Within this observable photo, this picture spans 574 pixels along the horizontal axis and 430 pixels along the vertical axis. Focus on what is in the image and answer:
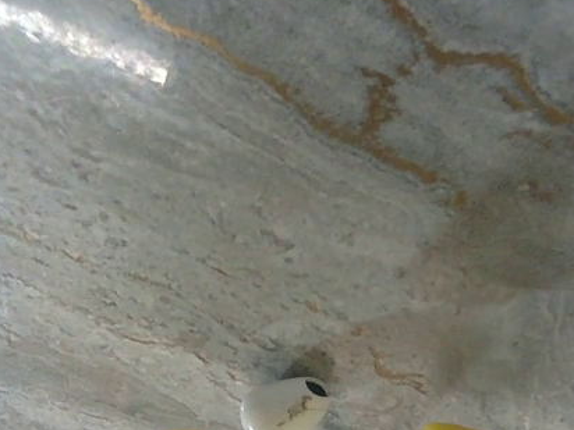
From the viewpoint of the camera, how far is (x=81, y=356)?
0.351ft

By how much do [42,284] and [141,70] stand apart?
47 millimetres

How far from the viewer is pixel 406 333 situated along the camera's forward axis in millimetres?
90

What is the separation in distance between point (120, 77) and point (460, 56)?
4.1 centimetres

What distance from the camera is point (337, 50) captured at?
0.208 ft

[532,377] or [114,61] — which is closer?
[114,61]

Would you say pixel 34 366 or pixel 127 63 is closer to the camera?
pixel 127 63

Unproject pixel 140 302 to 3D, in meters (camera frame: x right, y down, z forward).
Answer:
(-0.025, 0.015, 0.095)

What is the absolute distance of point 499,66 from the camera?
62 mm

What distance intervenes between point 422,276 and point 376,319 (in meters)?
0.012

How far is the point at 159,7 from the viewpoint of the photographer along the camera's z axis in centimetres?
6.3

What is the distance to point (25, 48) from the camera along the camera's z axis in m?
0.069

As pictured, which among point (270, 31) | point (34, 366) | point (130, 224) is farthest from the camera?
point (34, 366)

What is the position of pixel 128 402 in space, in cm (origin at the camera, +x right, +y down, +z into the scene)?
(-3.4, 4.0, 11.5)

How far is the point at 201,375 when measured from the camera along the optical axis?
0.105 metres

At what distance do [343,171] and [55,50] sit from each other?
0.039m

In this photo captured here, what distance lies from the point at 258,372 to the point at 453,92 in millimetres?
64

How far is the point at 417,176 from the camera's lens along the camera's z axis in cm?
7.2

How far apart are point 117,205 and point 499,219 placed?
0.180 ft

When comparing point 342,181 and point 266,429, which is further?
point 266,429

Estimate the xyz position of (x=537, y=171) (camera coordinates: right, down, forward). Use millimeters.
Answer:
(32, -6, 69)

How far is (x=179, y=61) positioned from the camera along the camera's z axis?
6.7 cm

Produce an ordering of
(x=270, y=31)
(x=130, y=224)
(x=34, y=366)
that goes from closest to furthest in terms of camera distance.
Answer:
(x=270, y=31) < (x=130, y=224) < (x=34, y=366)
